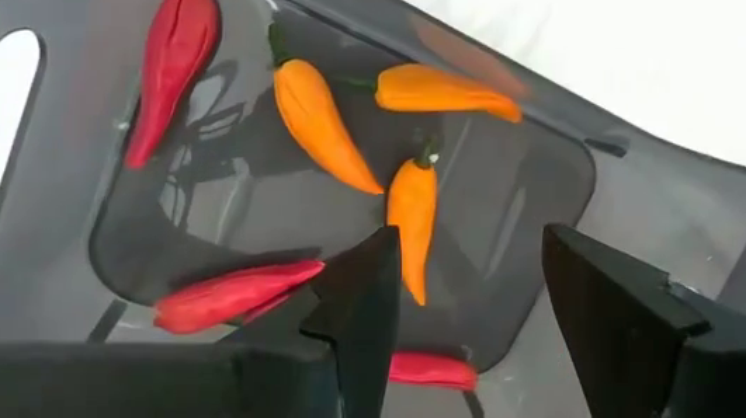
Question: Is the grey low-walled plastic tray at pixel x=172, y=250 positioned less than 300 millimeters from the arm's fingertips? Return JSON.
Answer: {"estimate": true}

